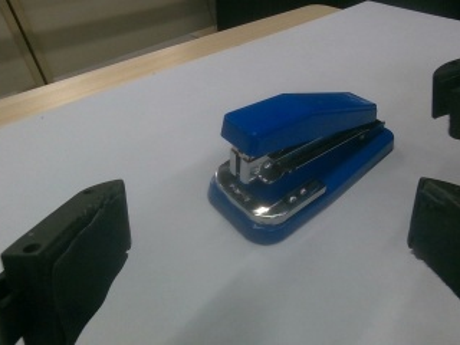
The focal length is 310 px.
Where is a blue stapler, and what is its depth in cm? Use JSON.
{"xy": [309, 140], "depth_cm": 16.7}
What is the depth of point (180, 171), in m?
0.207
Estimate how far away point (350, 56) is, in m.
0.340
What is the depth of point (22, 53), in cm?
112.4
